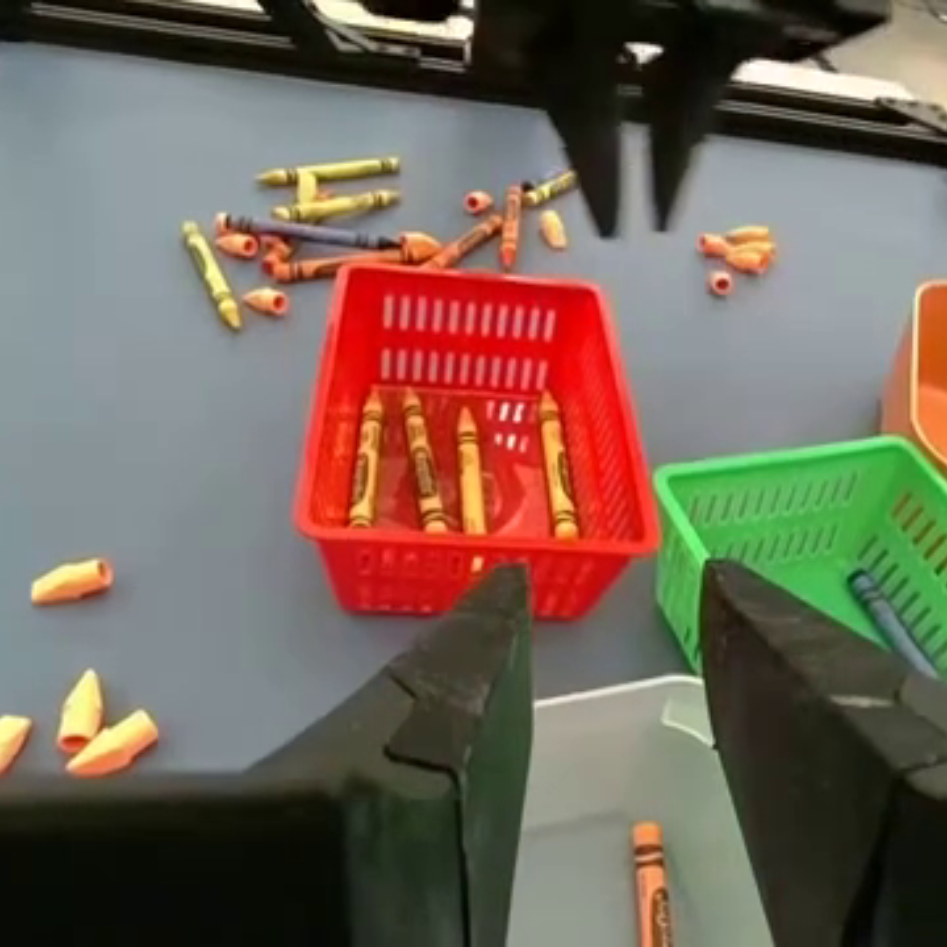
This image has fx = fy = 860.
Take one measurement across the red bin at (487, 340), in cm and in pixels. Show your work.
Real size: about 11.4 cm
Edges: (307, 438), (641, 445)
Size in pixels = sqrt((641 - 307)^2 + (445 - 438)^2) = 334 px
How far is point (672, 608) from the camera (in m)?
0.30
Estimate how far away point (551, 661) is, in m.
0.30
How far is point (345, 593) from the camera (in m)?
0.28
